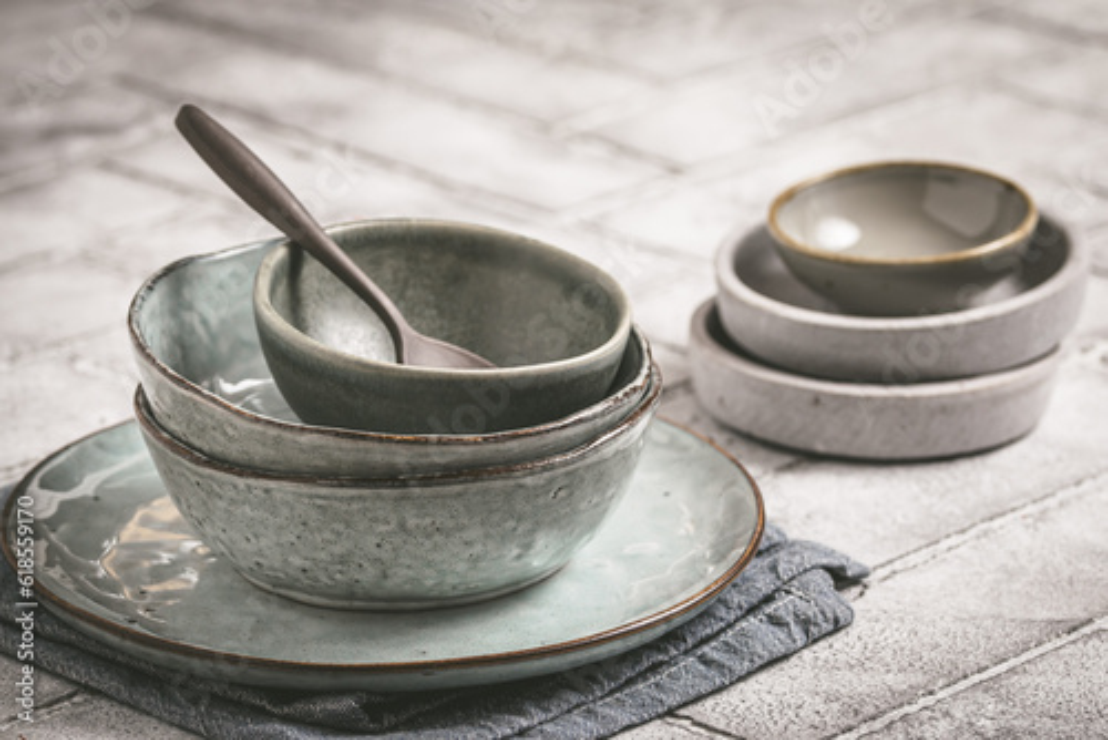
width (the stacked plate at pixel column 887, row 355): 13.1 centimeters
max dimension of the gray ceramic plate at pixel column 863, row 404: 12.3 centimeters
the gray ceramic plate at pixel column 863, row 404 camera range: 85.6 centimeters
